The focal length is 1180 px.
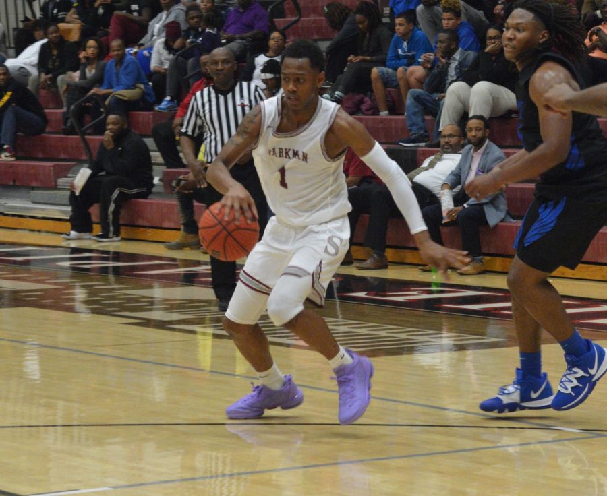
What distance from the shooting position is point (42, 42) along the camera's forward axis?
18750 mm

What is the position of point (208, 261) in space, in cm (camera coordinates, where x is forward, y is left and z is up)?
(1216, 98, -14)

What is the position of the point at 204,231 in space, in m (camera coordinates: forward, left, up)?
(5.38, 0.46, 0.08)

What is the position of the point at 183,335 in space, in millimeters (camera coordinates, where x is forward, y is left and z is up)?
(7738, 787, -579)

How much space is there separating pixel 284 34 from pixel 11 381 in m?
9.48

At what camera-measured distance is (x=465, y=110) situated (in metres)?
12.2

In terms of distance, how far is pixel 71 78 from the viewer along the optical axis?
17.4m

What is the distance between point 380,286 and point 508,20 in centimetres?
532

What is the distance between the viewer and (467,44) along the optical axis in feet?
42.8

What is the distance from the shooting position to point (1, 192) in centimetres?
1717

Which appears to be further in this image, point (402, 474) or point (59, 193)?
point (59, 193)

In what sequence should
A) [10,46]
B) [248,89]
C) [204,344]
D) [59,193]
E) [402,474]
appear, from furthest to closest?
[10,46], [59,193], [248,89], [204,344], [402,474]

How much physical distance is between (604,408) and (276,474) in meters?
1.97

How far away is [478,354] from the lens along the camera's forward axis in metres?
7.05

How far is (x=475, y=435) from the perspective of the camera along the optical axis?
4.94 metres

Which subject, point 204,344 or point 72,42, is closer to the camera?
point 204,344

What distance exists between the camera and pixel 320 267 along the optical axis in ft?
16.9

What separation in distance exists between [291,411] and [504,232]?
238 inches

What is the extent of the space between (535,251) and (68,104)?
1269 centimetres

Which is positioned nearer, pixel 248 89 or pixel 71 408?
pixel 71 408

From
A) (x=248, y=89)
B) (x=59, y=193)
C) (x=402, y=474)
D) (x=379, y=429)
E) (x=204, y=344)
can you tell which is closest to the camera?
(x=402, y=474)

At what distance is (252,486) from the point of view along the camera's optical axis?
407cm

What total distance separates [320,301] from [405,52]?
865cm
